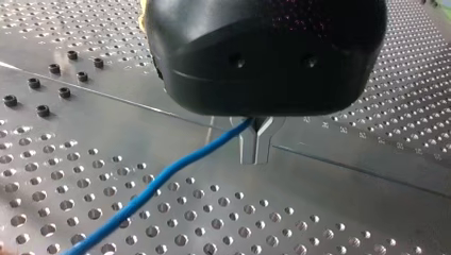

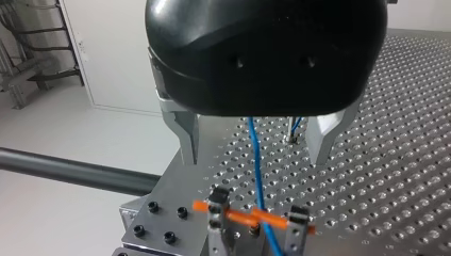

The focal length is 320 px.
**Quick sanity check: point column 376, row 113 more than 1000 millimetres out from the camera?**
no

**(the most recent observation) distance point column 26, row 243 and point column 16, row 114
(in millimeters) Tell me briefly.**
Roughly 937 millimetres.

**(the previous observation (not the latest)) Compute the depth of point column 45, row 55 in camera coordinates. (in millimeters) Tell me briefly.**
339 millimetres, roughly.

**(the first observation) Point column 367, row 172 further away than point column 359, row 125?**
no

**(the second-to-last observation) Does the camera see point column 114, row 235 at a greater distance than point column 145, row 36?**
no

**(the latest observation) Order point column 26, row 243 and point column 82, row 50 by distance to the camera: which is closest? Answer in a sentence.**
That would be point column 26, row 243.

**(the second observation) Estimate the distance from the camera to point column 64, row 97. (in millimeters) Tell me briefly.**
Roughly 1948 millimetres.

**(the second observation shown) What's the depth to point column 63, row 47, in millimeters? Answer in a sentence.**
That's 1891 millimetres.

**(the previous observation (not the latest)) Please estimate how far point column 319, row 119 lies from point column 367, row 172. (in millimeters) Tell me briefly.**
76 millimetres or so.

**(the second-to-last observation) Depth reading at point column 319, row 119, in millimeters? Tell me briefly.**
About 346 millimetres from the camera.

